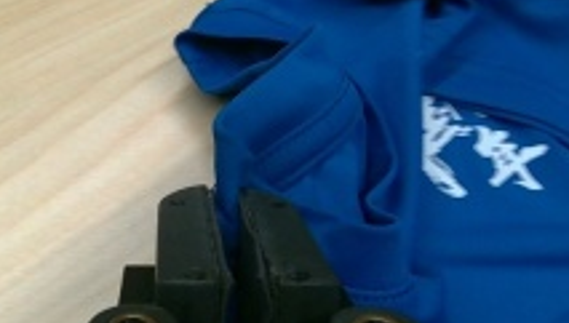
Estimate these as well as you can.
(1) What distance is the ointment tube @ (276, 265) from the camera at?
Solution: can't see any ointment tube
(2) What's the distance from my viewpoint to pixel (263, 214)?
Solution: 10.3 cm
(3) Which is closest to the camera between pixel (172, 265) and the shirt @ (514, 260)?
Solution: pixel (172, 265)
